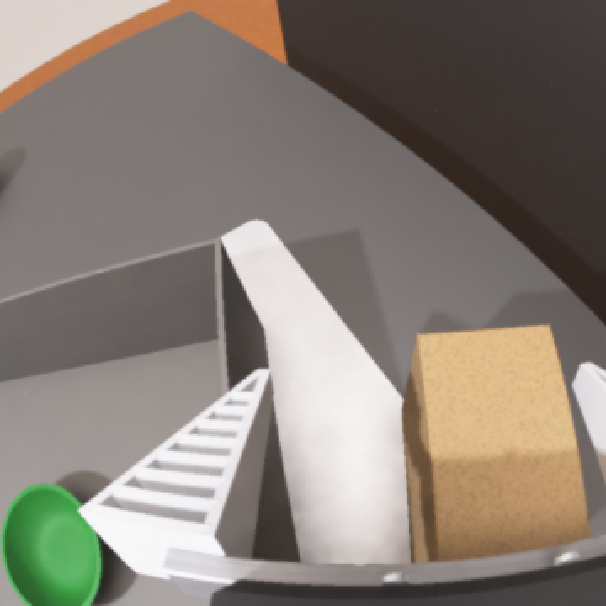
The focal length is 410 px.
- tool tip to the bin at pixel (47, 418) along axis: 43 mm.
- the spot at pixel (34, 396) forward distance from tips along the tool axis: 56 mm.
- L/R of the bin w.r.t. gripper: Left.
